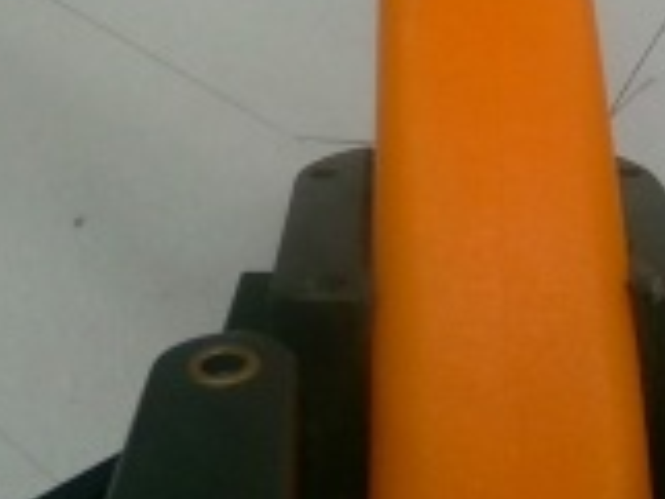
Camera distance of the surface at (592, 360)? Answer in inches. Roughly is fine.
The camera is 3 in from the surface at (592, 360).
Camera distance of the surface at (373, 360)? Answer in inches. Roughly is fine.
The camera is 3 in from the surface at (373, 360).
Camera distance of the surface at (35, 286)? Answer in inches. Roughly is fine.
The camera is 8 in from the surface at (35, 286).
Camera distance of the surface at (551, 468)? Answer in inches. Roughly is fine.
The camera is 3 in from the surface at (551, 468).
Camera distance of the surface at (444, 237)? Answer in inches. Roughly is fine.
The camera is 3 in from the surface at (444, 237).
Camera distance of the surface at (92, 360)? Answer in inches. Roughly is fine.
The camera is 8 in from the surface at (92, 360).
